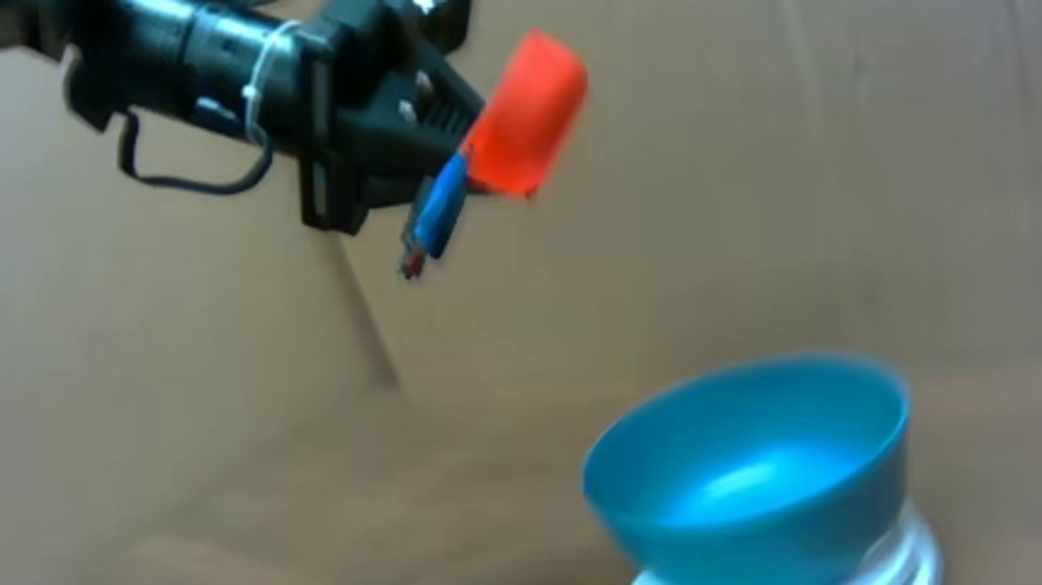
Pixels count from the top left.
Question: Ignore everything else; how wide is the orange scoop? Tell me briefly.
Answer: Looks like 32mm.

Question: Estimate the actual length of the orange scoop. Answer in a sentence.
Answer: I'd guess 60mm.

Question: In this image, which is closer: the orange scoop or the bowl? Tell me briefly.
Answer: The orange scoop, it seems.

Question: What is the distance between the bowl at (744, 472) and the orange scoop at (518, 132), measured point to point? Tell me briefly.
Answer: 265mm

